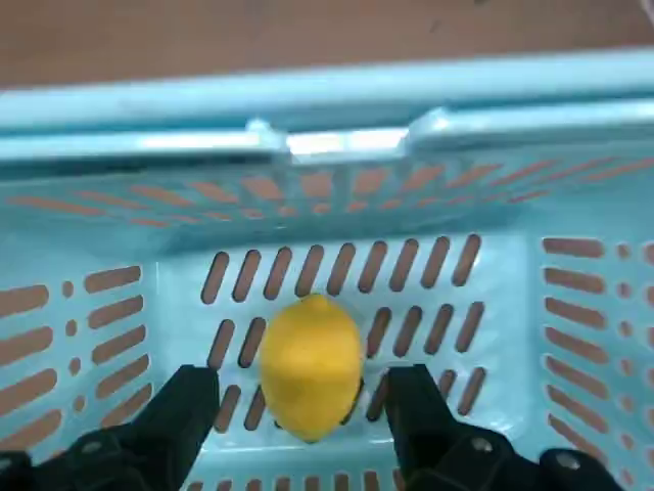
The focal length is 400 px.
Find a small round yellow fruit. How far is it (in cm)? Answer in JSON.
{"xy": [312, 368], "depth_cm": 22.2}
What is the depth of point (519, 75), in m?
0.093
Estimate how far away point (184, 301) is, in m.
0.274
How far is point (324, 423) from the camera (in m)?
0.230
